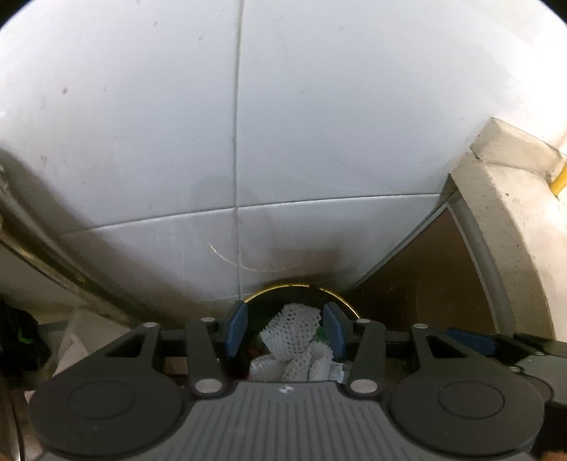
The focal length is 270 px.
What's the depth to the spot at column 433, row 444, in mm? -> 36 millimetres.
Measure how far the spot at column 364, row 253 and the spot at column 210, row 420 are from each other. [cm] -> 32.8 centimetres.
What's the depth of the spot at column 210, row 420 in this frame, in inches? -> 1.8 inches.
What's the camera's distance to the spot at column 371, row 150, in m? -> 0.172 metres.
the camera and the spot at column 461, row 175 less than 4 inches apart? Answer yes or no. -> No.
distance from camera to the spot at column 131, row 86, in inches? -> 3.7 inches.
